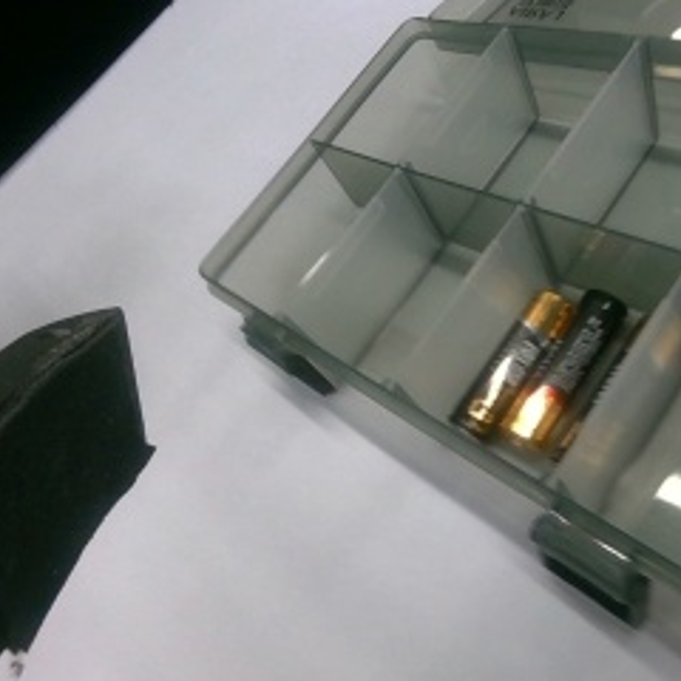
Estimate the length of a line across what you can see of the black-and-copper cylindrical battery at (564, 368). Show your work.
Physical size ≈ 5.0 cm
Edges: (518, 441), (610, 297)
Size in the image = √((610 − 518)² + (441 − 297)²) = 171 px
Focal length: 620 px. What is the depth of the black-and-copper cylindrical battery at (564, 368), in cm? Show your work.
Distance from the camera = focal length × physical size ÷ size in the image = 620 × 5.0 ÷ 171 = 18.1 cm
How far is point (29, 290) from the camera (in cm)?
34.2
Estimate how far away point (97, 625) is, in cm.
21.3
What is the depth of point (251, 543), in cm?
20.2
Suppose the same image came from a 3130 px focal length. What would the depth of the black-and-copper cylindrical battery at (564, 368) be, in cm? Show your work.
Distance from the camera = focal length × physical size ÷ size in the image = 3130 × 5.0 ÷ 171 = 91.5 cm
